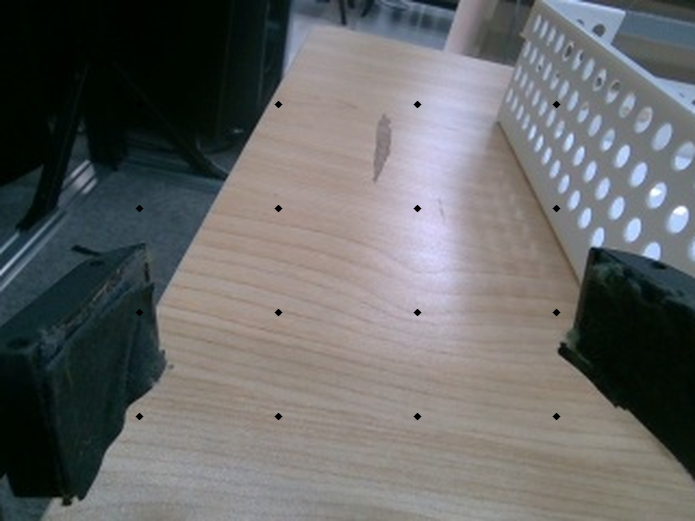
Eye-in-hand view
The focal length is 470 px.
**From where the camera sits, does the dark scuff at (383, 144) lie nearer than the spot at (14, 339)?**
No.

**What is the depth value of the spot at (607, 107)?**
In camera coordinates, the spot at (607, 107) has a depth of 20.1 centimetres.

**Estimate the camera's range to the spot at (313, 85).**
The spot at (313, 85) lies at roughly 32.2 centimetres from the camera.

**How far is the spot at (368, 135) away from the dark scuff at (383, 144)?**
The real-world distance between the spot at (368, 135) and the dark scuff at (383, 144) is approximately 1.1 centimetres.

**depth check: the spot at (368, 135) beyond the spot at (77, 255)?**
No.

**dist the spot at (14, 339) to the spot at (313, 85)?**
As the crow flies, the spot at (14, 339) to the spot at (313, 85) is 29.5 centimetres.

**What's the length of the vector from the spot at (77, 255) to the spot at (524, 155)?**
The vector from the spot at (77, 255) to the spot at (524, 155) has a length of 98.2 centimetres.

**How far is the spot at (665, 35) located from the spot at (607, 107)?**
The distance of the spot at (665, 35) from the spot at (607, 107) is about 17.1 centimetres.

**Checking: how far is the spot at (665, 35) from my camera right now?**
In this image, the depth of the spot at (665, 35) is roughly 31.6 centimetres.

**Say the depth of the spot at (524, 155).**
From the viewpoint of this photo, the spot at (524, 155) is 28.4 centimetres away.

